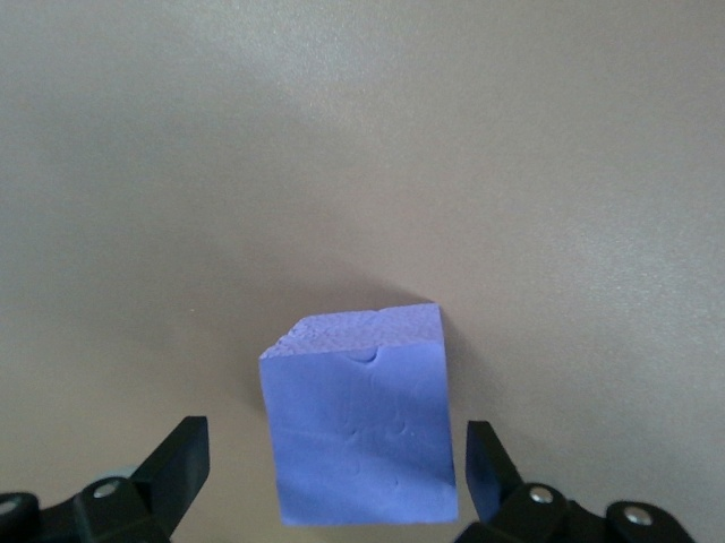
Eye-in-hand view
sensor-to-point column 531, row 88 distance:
169 millimeters
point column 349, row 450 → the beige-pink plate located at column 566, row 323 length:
beige-pink plate not visible
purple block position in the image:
column 360, row 424
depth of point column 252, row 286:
197 millimeters
